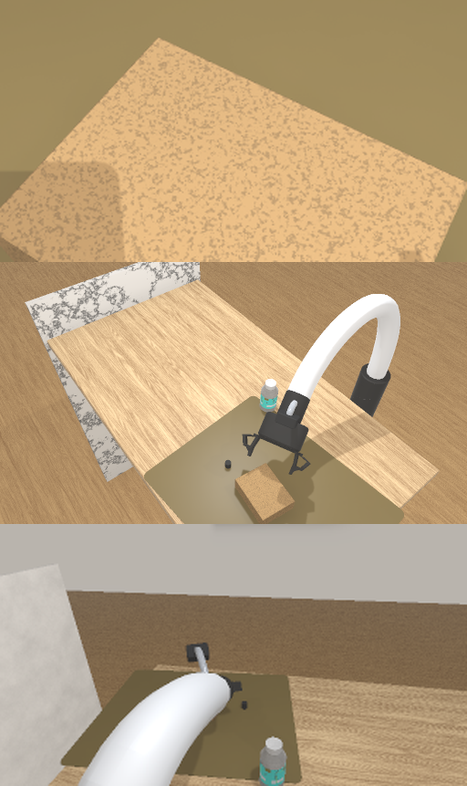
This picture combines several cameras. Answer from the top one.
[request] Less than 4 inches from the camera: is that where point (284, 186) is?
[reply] No
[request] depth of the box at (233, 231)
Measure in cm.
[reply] 16.8 centimetres
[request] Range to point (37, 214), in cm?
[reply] 17.2 centimetres
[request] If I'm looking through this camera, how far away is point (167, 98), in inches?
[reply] 7.7 inches
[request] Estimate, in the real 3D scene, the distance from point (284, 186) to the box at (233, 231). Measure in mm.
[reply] 22 millimetres
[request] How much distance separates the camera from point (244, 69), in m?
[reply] 0.253 metres
